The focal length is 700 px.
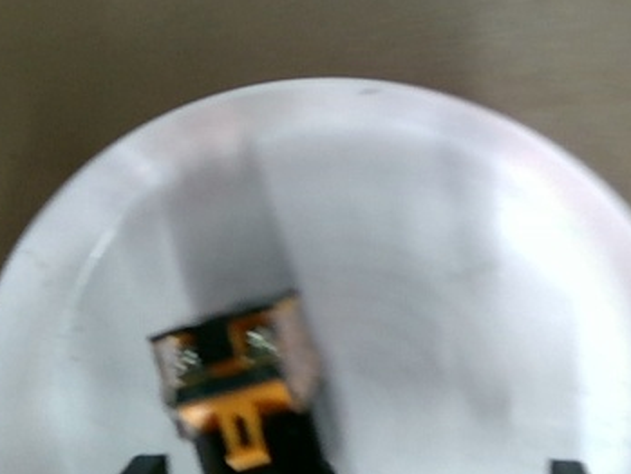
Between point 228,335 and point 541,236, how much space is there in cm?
8.1

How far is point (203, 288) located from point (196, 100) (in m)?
0.049

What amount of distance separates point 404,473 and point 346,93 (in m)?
0.106

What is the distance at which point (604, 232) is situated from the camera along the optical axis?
163 mm

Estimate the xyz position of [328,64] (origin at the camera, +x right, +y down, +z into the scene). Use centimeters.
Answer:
(0.4, -4.4, 17.7)

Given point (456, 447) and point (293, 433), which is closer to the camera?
point (293, 433)

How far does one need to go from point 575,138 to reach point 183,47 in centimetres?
10.2

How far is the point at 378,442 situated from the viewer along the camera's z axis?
0.195 metres

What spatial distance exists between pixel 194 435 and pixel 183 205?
5.7 centimetres

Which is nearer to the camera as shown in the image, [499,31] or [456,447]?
[499,31]

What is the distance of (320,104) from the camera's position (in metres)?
0.167

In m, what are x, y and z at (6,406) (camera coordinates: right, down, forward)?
(-0.079, 0.044, 0.194)

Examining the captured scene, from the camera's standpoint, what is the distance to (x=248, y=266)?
189mm

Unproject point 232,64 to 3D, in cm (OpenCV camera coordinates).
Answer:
(-2.1, -4.4, 18.1)

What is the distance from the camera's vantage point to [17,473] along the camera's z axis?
0.647ft

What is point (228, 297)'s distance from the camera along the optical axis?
191 mm

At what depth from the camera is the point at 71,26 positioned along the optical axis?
7.25 inches

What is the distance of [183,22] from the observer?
0.180 metres

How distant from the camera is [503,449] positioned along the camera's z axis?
190 mm

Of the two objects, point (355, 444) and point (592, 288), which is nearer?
point (592, 288)

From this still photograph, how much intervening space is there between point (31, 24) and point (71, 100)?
21 mm
